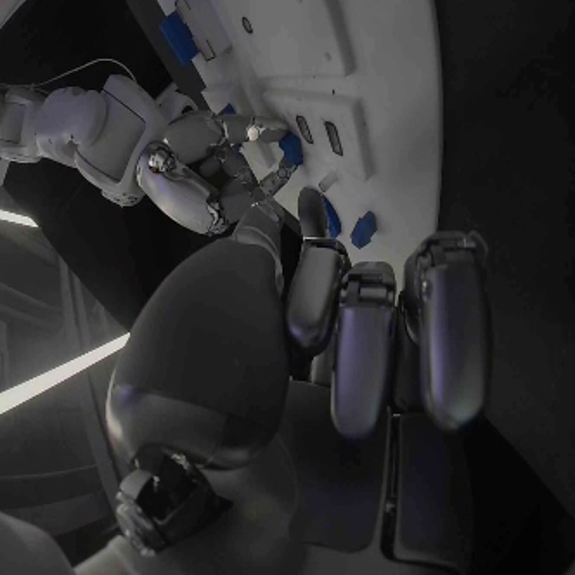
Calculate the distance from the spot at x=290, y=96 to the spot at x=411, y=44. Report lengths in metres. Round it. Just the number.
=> 0.12
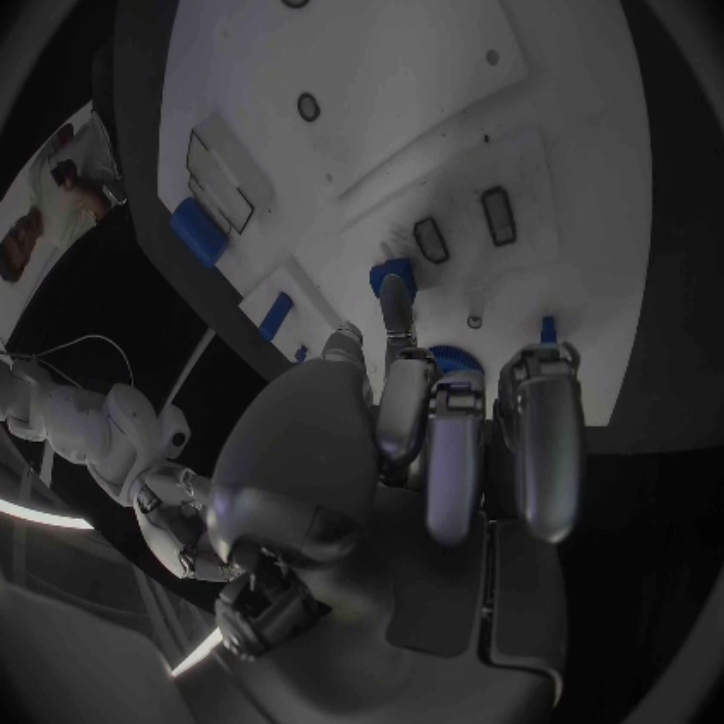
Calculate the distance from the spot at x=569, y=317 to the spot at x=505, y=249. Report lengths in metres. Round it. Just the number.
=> 0.06
